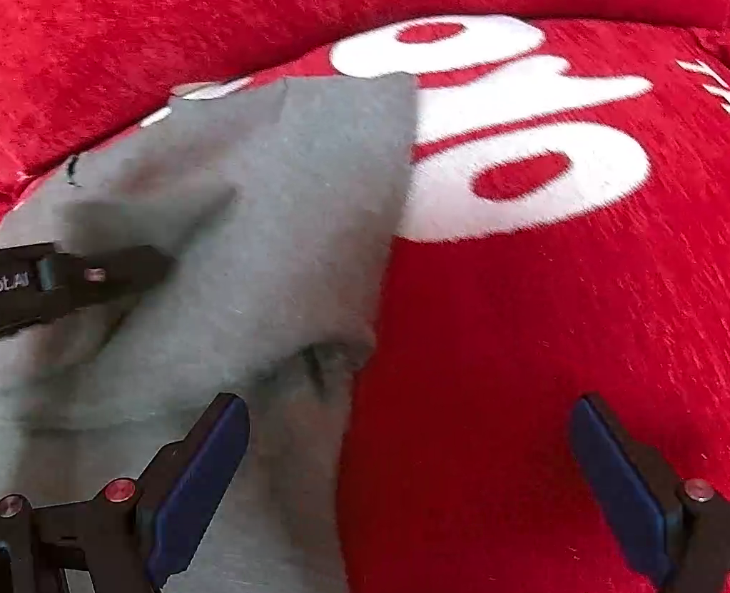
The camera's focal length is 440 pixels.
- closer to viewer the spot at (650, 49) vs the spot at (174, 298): spot at (174, 298)
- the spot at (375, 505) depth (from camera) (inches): 5
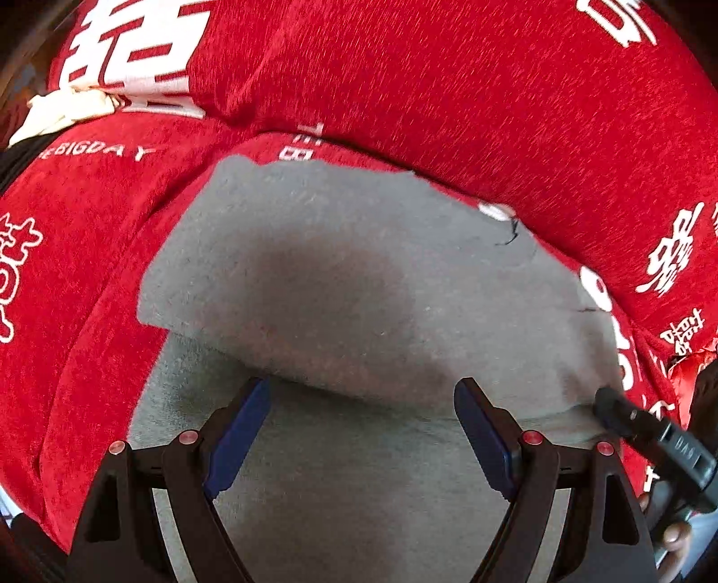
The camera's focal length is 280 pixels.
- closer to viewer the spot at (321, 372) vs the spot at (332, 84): spot at (321, 372)
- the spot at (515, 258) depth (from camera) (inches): 10
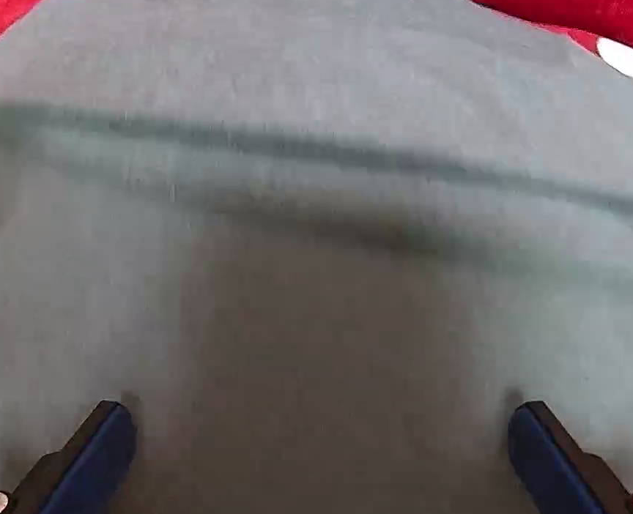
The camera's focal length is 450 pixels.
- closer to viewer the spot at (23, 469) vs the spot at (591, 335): spot at (23, 469)
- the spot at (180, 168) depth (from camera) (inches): 6
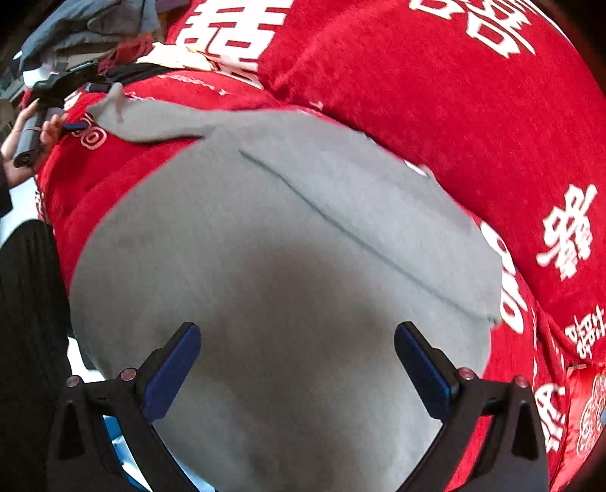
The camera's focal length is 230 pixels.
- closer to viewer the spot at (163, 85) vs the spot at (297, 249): spot at (297, 249)
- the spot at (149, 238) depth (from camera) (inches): 7
